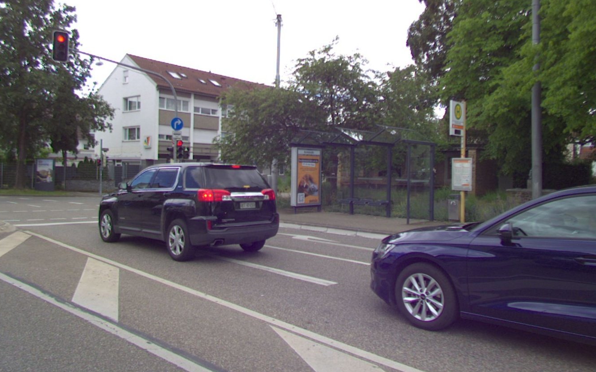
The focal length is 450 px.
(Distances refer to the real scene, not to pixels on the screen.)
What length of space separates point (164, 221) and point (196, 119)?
38.9 m

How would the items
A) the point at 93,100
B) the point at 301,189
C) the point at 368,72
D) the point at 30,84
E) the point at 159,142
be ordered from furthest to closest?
the point at 159,142, the point at 93,100, the point at 30,84, the point at 368,72, the point at 301,189

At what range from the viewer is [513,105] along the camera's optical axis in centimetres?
2028

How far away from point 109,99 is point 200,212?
144 feet

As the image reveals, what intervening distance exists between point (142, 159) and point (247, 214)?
3771 centimetres

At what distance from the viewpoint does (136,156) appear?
141ft

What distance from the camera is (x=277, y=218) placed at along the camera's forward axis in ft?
26.4

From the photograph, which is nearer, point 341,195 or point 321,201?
point 321,201

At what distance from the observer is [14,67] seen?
32.7m

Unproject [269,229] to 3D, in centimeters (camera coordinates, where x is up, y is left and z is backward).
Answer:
(-76, 51, -799)

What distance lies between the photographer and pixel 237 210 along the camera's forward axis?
7.38m

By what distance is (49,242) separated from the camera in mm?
9835

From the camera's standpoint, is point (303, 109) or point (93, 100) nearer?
point (303, 109)

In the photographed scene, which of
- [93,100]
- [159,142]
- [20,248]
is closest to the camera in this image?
[20,248]

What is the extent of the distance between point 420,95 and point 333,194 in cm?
547

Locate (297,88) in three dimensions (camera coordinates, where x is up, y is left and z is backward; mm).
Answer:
(3706, 18, -17309)

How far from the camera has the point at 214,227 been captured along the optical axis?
717 cm

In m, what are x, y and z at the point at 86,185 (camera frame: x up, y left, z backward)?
(0.03, 17.94, -37.38)

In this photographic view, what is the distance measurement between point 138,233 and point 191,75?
43.7 meters

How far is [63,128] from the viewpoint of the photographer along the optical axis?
105 feet

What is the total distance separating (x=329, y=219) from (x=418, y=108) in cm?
650

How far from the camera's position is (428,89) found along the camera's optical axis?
19.9 meters

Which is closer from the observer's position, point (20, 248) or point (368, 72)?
point (20, 248)
